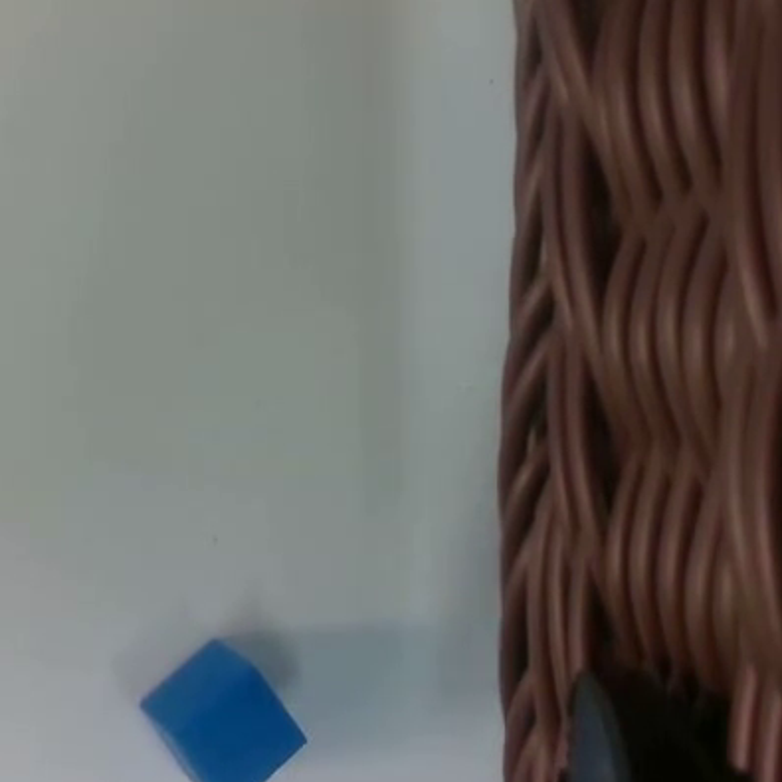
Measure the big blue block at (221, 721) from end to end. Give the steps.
True size ~ 3.9 cm
Edge pixels: (176, 669), (268, 775)
Apparent size = sqrt((268 - 176)**2 + (775 - 669)**2) = 140 px
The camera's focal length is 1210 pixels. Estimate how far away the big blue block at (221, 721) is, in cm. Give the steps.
Depth = focal length * true size / apparent size = 1210 * 3.9 / 140 = 33.7 cm
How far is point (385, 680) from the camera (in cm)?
37.4
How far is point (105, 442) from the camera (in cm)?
33.5
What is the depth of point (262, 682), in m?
0.334
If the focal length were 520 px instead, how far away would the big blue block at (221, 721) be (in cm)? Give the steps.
Depth = focal length * true size / apparent size = 520 * 3.9 / 140 = 14.5 cm
